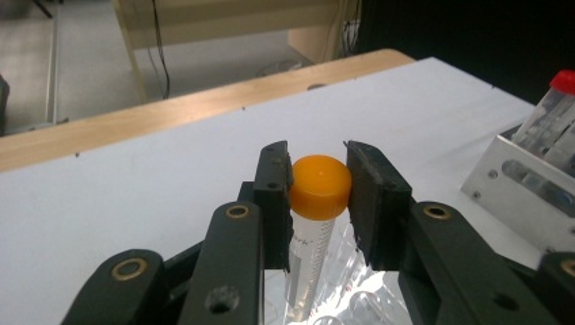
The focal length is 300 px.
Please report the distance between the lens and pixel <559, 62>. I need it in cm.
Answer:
81.7 centimetres
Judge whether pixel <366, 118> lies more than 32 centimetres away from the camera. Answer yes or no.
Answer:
yes
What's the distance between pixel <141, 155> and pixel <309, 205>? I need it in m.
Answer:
0.287 metres
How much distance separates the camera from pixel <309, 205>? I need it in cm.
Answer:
9.4 centimetres
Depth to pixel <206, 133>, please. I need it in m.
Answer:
0.359 metres
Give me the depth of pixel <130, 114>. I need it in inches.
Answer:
16.4 inches
